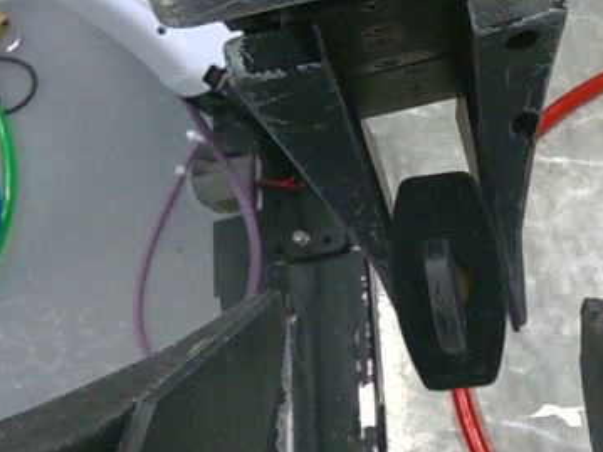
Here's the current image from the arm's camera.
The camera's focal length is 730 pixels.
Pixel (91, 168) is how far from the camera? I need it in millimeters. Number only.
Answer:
704
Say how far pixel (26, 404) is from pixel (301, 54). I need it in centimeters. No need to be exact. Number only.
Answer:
56
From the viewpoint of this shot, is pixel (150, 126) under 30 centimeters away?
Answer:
Nope.
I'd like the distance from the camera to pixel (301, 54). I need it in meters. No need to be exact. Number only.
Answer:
0.16
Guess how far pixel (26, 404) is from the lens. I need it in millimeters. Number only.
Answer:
639
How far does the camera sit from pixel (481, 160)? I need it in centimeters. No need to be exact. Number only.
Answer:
19
